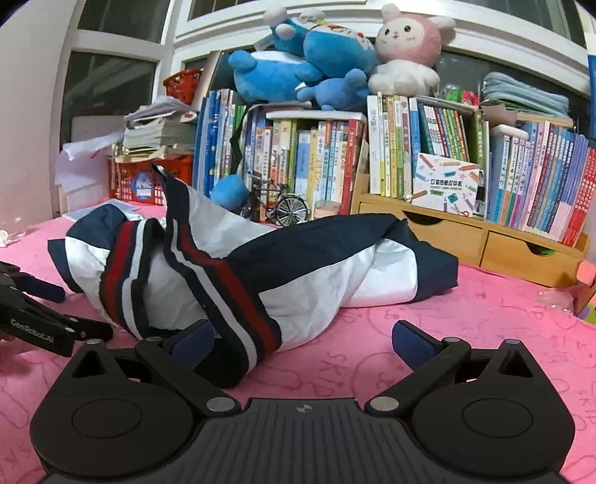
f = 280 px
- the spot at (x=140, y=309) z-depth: 198 mm
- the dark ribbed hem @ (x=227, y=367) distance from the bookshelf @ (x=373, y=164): 478 mm
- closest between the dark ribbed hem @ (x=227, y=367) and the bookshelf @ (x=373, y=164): The dark ribbed hem
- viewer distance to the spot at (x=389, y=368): 212 mm
